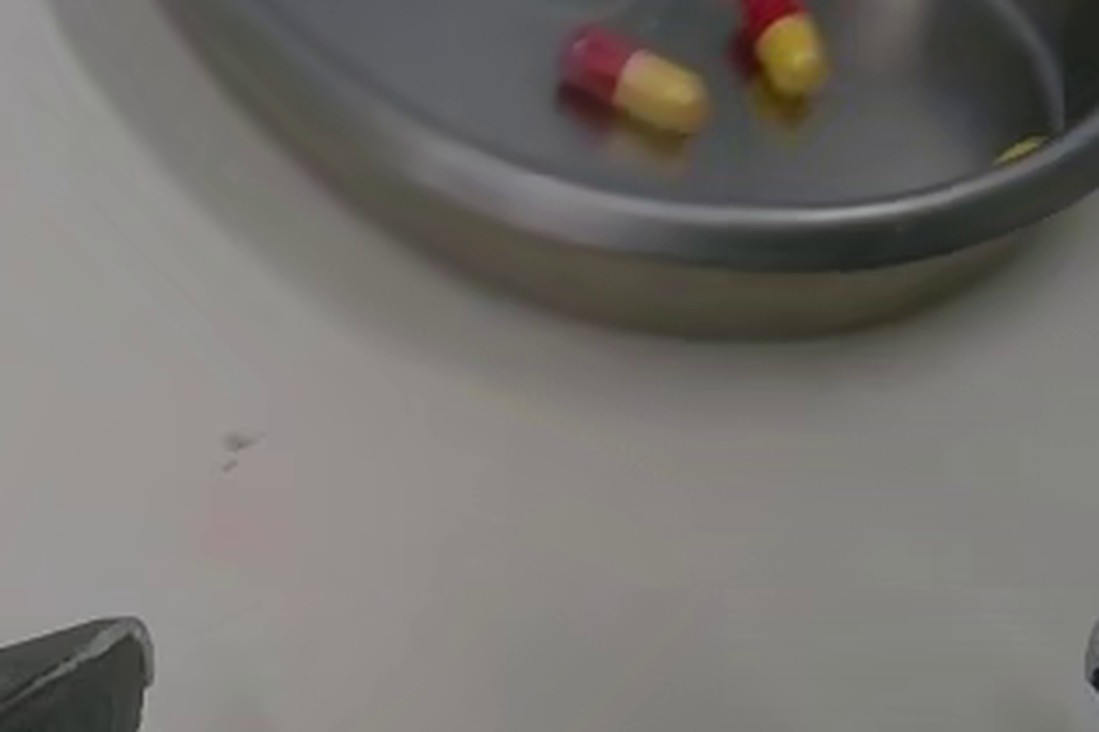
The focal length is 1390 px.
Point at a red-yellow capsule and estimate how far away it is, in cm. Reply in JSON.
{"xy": [631, 78], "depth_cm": 17.0}
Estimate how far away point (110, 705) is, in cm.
9.4
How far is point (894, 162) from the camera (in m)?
0.169
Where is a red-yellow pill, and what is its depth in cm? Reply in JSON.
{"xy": [778, 33], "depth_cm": 17.6}
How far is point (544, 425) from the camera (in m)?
0.147
